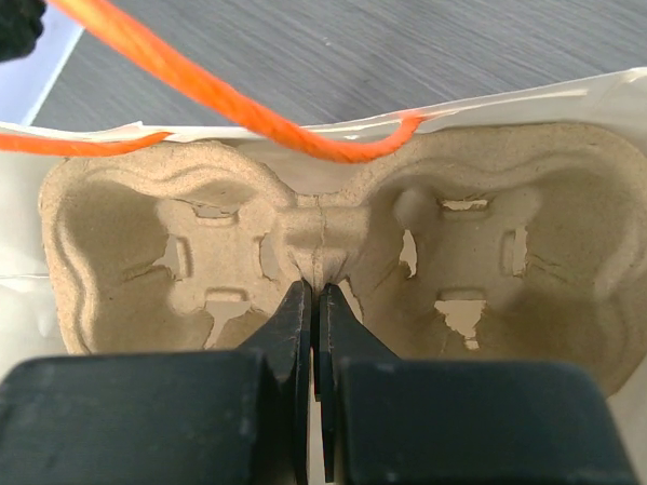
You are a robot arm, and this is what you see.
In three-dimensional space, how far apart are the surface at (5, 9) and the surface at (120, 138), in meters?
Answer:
Close to 0.089 meters.
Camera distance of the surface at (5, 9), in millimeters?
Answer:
Approximately 66 millimeters.
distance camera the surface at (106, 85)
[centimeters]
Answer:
About 48.0 centimeters from the camera.
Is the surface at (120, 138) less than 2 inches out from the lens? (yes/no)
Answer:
no
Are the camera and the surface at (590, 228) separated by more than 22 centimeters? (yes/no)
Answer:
no
